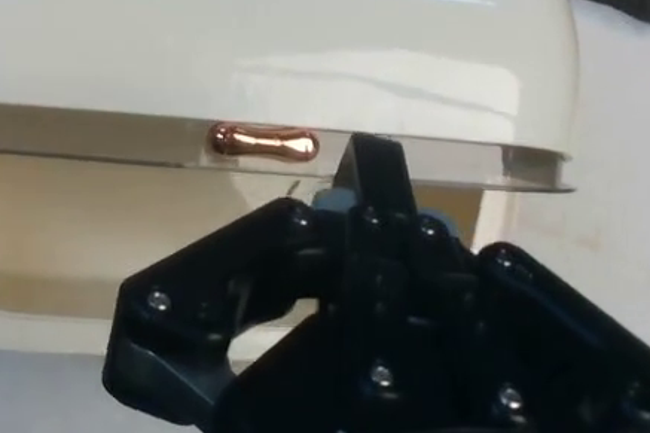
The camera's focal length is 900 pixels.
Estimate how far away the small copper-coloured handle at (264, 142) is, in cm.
36.0
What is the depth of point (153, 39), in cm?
34.7
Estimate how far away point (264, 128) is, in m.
0.36
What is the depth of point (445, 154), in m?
0.38
